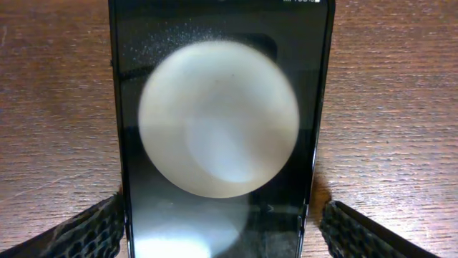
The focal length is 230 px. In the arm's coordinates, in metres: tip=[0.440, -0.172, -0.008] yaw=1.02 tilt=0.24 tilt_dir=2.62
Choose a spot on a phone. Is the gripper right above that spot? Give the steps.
Phone: at (182, 223)
Going straight down, the gripper lands at: (227, 211)
Gap right in the picture ≈ -0.019 m
Gap up in the picture ≈ -0.006 m
Picture right, in the arm's axes = (cos(yaw), sin(yaw)) = (cos(1.02), sin(1.02)) = (0.523, 0.852)
Picture up, in the arm's axes = (-sin(yaw), cos(yaw)) = (-0.852, 0.523)
Move = gap right × picture right + gap up × picture up = -0.019 × (0.523, 0.852) + (-0.006) × (-0.852, 0.523) = (-0.005, -0.019) m
Target = tip + move = (0.440, -0.172) + (-0.005, -0.019) = (0.435, -0.191) m
Distance to move = √((-0.005)² + (-0.019)²) = 0.01965 m
Lined up (within 0.02 m)? 0.01965 < 0.02, so yes
